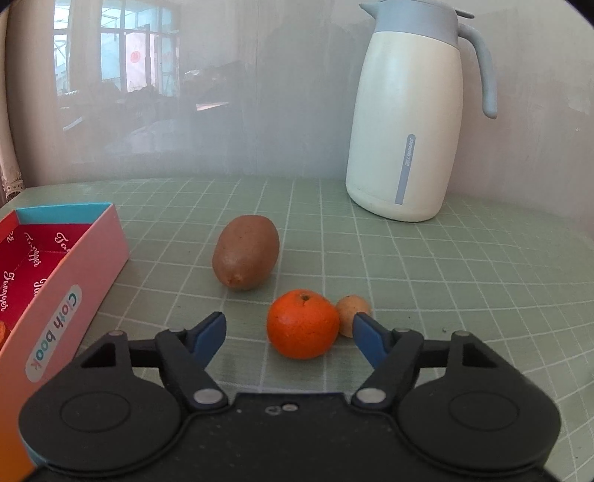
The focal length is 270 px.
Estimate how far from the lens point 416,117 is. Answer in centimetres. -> 22.4
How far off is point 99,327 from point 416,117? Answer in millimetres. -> 323
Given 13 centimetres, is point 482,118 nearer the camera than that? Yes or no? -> No.
